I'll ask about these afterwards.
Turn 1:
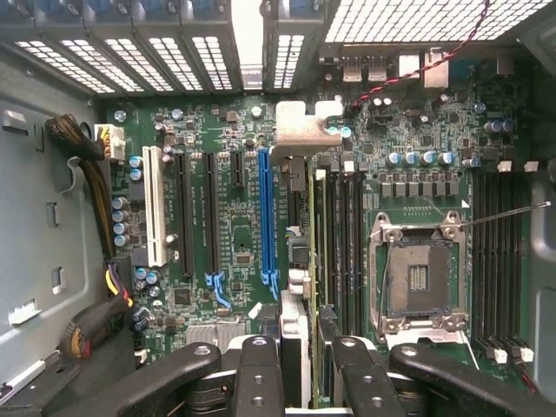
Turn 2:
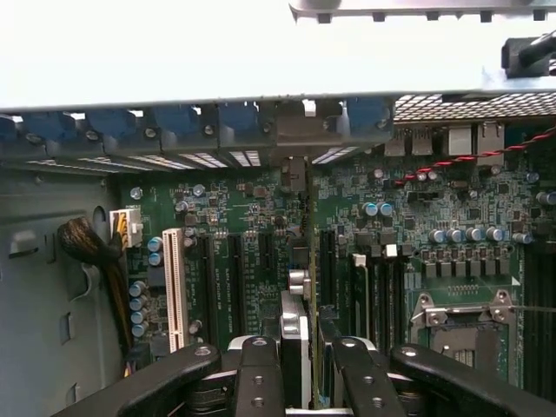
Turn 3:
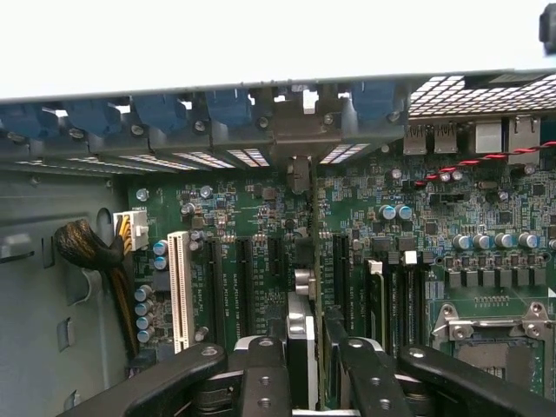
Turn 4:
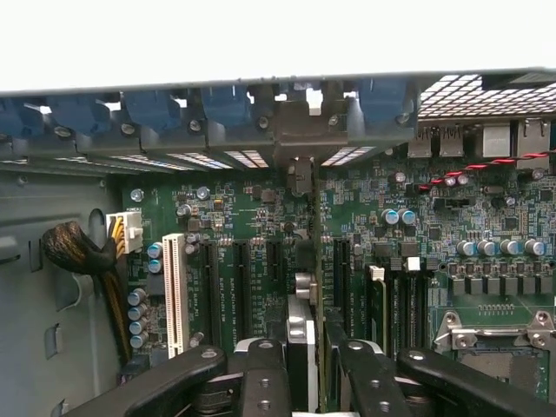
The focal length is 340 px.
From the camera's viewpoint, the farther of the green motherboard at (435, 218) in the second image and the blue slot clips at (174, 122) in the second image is the green motherboard.
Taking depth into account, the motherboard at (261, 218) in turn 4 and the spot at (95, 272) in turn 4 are 3.7 inches apart.
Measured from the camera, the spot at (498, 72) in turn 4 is 2.3 inches away.
